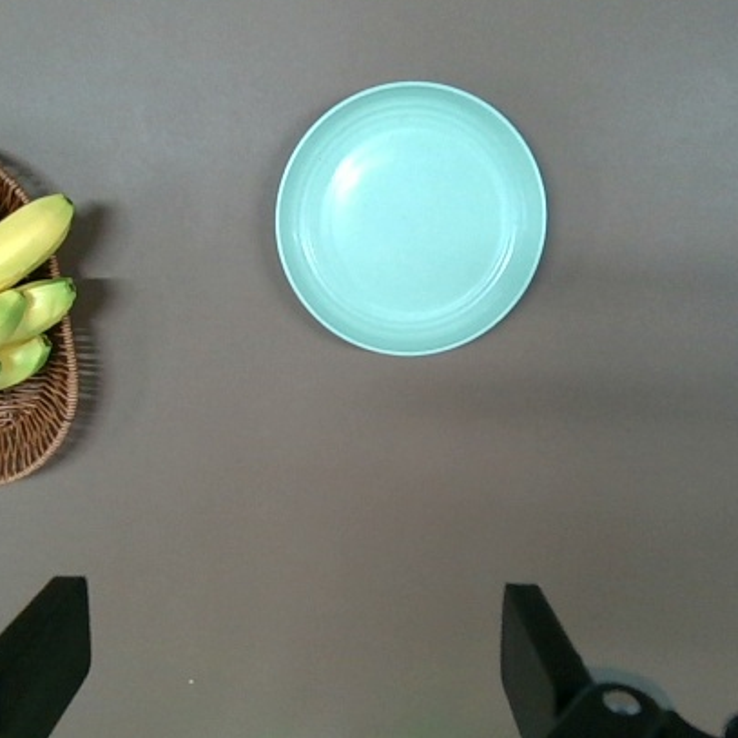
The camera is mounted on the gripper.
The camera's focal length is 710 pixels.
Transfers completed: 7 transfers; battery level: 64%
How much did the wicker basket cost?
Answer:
I can't tell the basket's price from the photo.
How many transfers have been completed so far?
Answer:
So far, 7 transfers have been completed.
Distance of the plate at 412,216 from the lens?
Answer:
Roughly 21.1 inches.
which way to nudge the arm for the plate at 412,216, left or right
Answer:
Right.
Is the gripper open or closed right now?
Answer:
It is open.
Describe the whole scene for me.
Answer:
A light turquoise round plate sits empty on a plain grey surface. At the left edge, a brown wicker basket holding yellow-green bananas is partly in view. Two dark gripper fingers reach in from the bottom of the photo.
